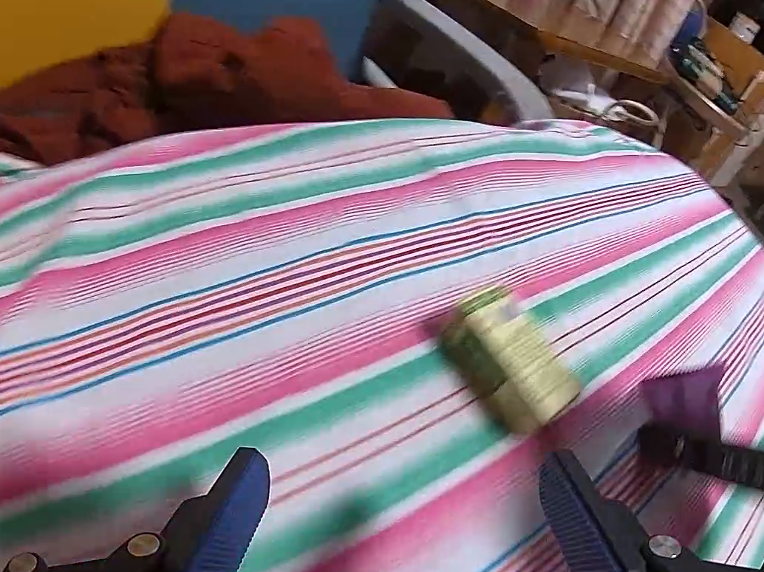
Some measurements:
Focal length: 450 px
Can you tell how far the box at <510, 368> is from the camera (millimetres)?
About 201 mm.
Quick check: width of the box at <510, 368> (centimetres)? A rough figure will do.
About 5 cm.
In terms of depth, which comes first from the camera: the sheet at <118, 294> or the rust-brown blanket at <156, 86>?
The sheet.
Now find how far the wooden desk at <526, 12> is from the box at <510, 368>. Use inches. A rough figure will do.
About 32 in.
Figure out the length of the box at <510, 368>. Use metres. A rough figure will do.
About 0.07 m.
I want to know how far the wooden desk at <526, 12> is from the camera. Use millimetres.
About 690 mm.
